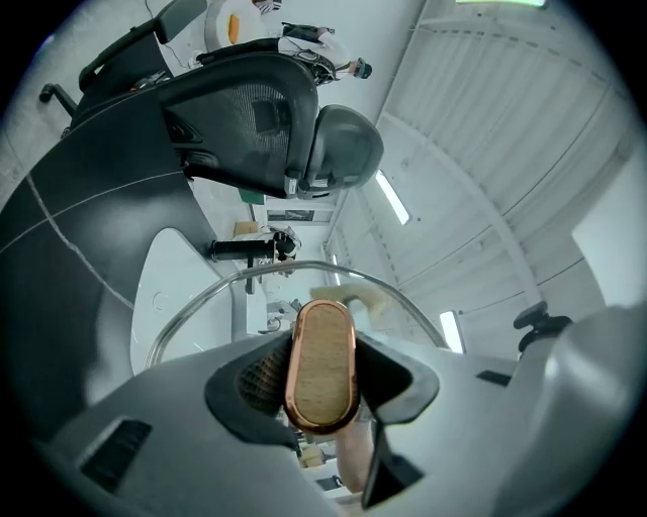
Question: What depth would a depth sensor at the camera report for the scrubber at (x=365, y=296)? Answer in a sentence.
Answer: Along the camera's viewing axis, the scrubber at (x=365, y=296) is 17.1 cm out.

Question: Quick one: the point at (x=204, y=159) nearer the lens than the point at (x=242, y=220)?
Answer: yes

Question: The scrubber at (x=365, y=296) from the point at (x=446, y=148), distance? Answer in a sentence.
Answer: distance from the scrubber at (x=365, y=296) to the point at (x=446, y=148) is roughly 250.8 cm

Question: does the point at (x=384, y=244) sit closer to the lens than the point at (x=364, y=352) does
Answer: no

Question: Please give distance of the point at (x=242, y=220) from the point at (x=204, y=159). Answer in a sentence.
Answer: The direct distance between the point at (x=242, y=220) and the point at (x=204, y=159) works out to 302.6 cm.

